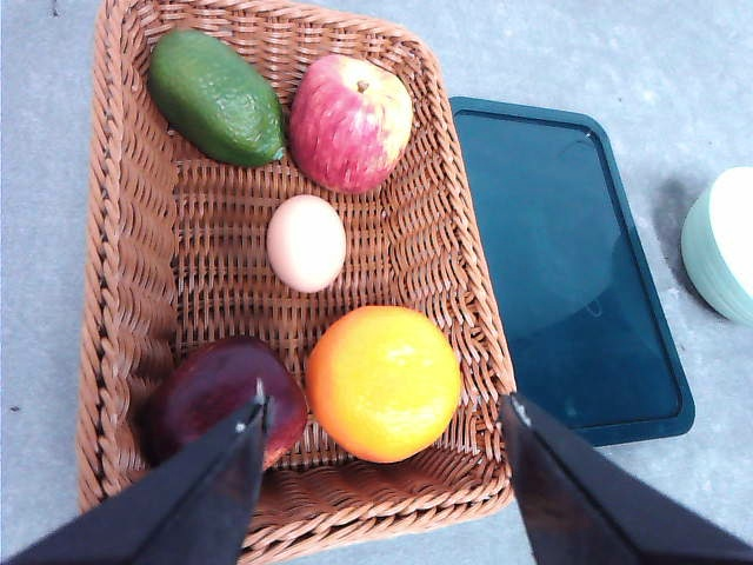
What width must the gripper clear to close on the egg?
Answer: approx. 4.2 centimetres
